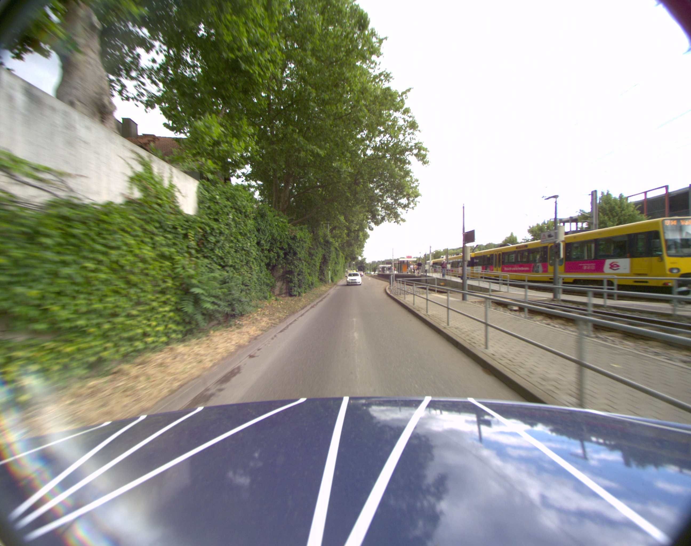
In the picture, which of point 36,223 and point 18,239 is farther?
point 36,223

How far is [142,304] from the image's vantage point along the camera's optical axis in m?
3.90

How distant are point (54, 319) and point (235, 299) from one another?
13.2 ft

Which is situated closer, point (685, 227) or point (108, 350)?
point (108, 350)

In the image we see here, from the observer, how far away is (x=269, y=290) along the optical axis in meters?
11.7

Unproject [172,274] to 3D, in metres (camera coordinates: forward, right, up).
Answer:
(4.49, -3.24, 0.02)

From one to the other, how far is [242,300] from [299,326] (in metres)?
1.93

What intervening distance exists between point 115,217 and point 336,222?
18.1 meters

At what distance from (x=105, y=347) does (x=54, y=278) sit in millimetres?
1026

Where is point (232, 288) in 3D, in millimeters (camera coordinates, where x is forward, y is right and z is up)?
(6124, -2884, -320)

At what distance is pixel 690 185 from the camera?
1143 inches

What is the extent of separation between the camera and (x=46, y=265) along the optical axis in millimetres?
2670

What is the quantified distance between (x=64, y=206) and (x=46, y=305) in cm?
126

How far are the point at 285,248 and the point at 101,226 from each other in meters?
8.41

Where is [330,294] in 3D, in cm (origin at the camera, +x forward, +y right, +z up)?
(1787, -121, -141)

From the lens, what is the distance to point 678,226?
1053 cm

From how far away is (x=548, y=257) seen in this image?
1714cm

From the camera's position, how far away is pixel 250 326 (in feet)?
22.5

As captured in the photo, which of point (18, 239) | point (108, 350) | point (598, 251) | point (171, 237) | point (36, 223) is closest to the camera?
point (18, 239)

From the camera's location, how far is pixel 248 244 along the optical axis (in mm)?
7308

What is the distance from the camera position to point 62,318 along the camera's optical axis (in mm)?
2818

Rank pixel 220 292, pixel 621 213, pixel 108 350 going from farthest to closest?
1. pixel 621 213
2. pixel 220 292
3. pixel 108 350

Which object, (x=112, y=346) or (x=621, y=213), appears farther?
(x=621, y=213)
